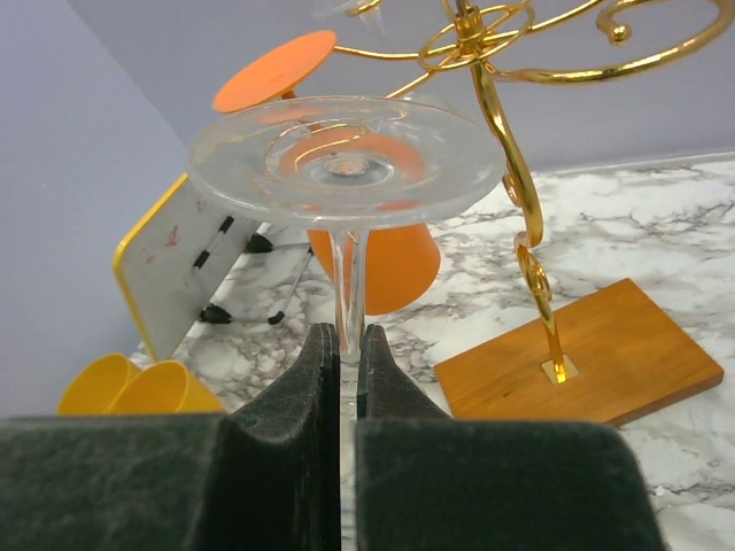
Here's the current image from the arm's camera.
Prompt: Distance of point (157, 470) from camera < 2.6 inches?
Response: Yes

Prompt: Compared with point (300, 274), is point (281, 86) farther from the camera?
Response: No

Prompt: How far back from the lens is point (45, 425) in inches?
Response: 1.3

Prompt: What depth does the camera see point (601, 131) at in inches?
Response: 22.2

